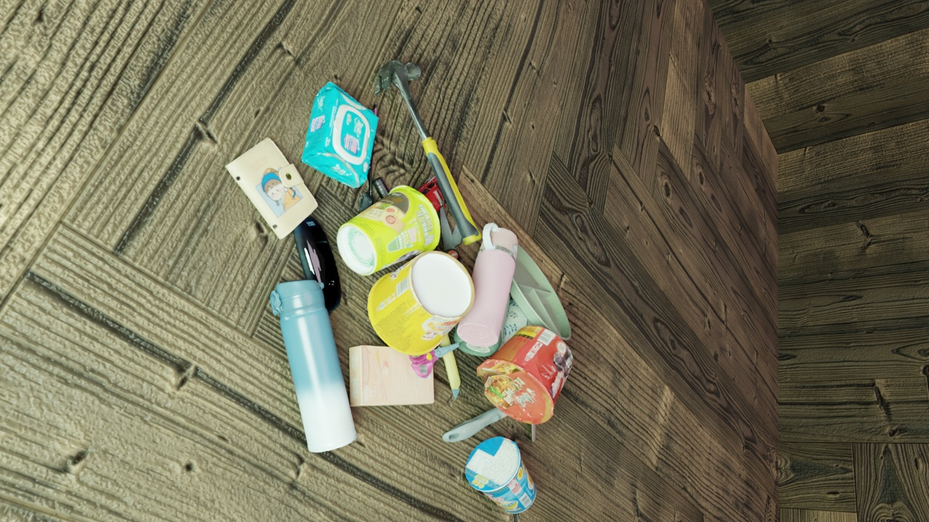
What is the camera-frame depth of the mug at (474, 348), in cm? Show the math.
Edges: (453, 341), (506, 319)
Real size parallel to the image plane ≈ 9.8 cm
Size in the image = √((506 − 453)² + (341 − 319)²) = 57 px
Focal length ≈ 670 px
Distance from the camera = focal length × real size ÷ size in the image = 670 × 9.8 ÷ 57 = 115.2 cm
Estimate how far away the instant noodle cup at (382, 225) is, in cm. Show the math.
Edges: (337, 248), (435, 209)
Real size parallel to the image plane ≈ 15.4 cm
Size in the image = √((435 − 337)² + (248 − 209)²) = 105 px
Distance from the camera = focal length × real size ÷ size in the image = 670 × 15.4 ÷ 105 = 98.3 cm
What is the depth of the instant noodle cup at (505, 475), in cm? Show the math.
Edges: (483, 441), (516, 514)
Real size parallel to the image plane ≈ 13.5 cm
Size in the image = √((516 − 483)² + (514 − 441)²) = 80 px
Distance from the camera = focal length × real size ÷ size in the image = 670 × 13.5 ÷ 80 = 113.1 cm
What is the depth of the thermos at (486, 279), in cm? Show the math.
Edges: (505, 228), (472, 348)
Real size parallel to the image plane ≈ 19.8 cm
Size in the image = √((505 − 472)² + (348 − 228)²) = 124 px
Distance from the camera = focal length × real size ÷ size in the image = 670 × 19.8 ÷ 124 = 107.0 cm
